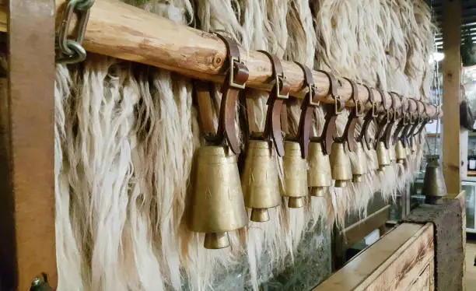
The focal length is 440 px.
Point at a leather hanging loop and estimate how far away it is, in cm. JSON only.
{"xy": [227, 99], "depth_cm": 78.5}
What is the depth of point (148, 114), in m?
0.77
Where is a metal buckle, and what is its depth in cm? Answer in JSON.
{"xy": [232, 73], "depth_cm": 76.7}
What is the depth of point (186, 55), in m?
0.72
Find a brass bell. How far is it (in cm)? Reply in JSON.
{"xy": [217, 197], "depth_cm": 76.1}
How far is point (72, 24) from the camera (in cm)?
58.1
